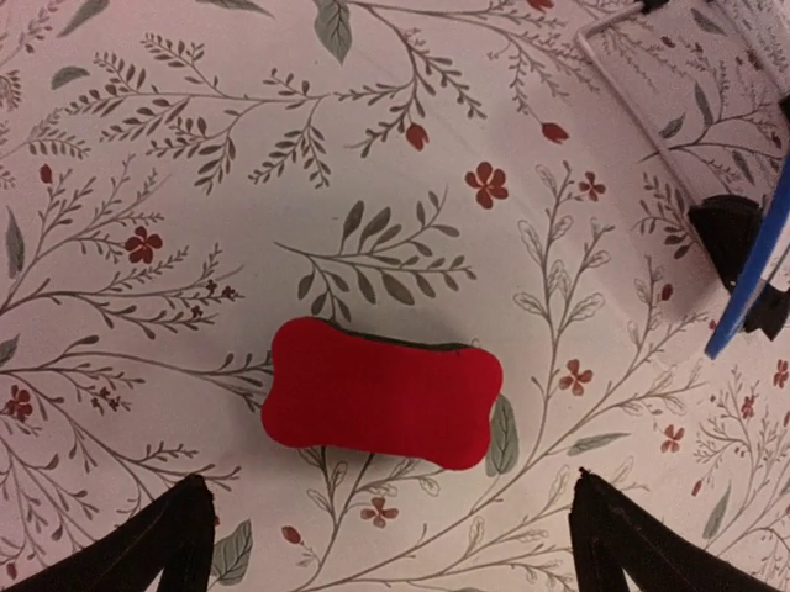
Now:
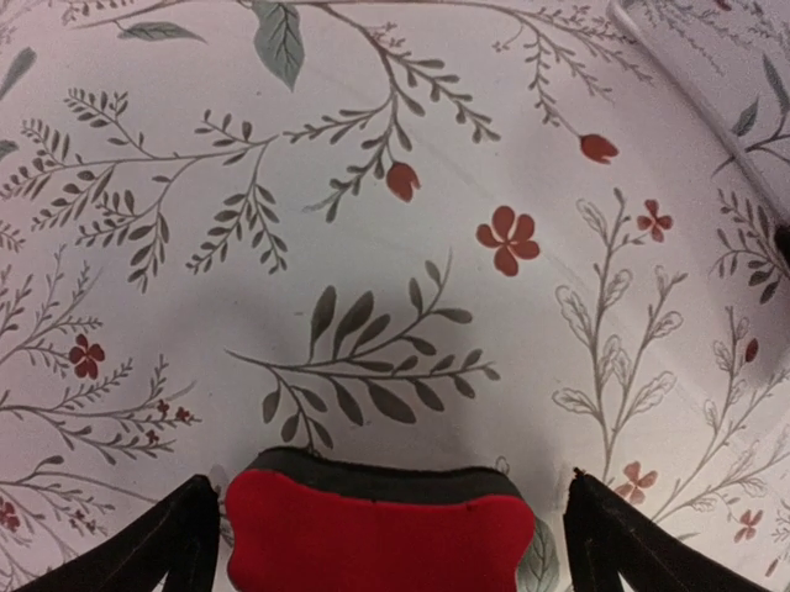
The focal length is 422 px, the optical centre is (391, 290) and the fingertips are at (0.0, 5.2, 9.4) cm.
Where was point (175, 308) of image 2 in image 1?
[235, 208]
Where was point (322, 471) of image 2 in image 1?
[345, 332]
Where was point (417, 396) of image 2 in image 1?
[417, 285]
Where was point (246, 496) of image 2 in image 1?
[290, 339]
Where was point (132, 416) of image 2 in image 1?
[180, 294]
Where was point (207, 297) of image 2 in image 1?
[263, 202]
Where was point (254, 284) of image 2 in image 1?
[303, 194]
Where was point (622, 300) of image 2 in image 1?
[565, 236]
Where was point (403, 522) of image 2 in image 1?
[410, 361]
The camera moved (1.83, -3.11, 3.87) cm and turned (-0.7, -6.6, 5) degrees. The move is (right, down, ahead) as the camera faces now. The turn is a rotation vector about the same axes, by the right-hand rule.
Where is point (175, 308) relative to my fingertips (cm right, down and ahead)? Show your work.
Same point in image 1: (235, 208)
Lens distortion: large, but it has little effect on this depth
Corrected for the turn = (235, 208) rotated by (0.7, 6.6, -5) degrees = (281, 217)
Parallax in x = 281 - 175 = 106 px
Pixels from centre = 281 - 391 = -110 px
Depth = (focal length * move right - pixels from centre * move ahead) / parallax = (422 * 1.83 - (-110) * 3.87) / 106 = (772.26 - (-425.7)) / 106 = 1197.96 / 106 = 11.3 cm
Right of the camera ≈ -6.3 cm
Down from the camera ≈ 0.5 cm
From the fingertips = (right, down, depth) - fingertips = (-6.3, 0.5, 11.3) - (0.0, 5.2, 9.4) = (-6.3, -4.7, 1.9) cm
Between the fingers? no
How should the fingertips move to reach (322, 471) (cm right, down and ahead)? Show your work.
Same point in image 1: (345, 332)
Lens distortion: too large to triangulate
Depth by eye ≈ 9.3 cm
Right of the camera ≈ -1.6 cm
Down from the camera ≈ 4.3 cm
From the fingertips = (right, down, depth) - fingertips = (-1.6, 4.3, 9.3) - (0.0, 5.2, 9.4) = (-1.6, -0.9, -0.1) cm
Between the fingers? yes
